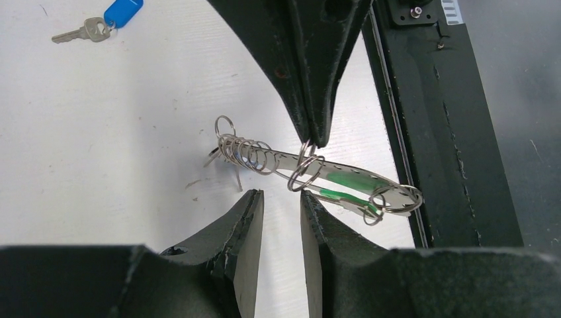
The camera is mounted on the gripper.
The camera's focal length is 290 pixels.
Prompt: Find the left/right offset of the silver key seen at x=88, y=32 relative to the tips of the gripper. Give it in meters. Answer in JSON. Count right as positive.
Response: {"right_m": -0.203}

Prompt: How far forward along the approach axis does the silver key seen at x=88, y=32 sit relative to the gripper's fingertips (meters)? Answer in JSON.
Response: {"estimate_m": 0.209}

